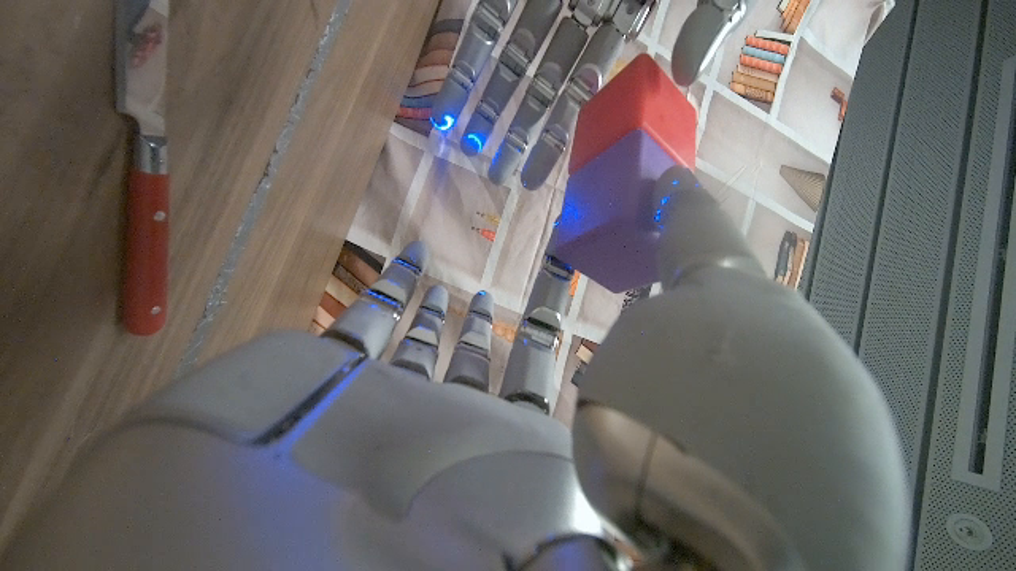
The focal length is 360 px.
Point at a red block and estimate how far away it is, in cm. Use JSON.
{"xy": [640, 102], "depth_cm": 13.8}
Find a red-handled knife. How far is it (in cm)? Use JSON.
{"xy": [143, 237], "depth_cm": 17.0}
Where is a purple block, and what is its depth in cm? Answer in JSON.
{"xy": [608, 232], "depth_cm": 12.8}
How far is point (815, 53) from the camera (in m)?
0.696
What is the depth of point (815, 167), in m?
0.712
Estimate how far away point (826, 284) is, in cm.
124.0
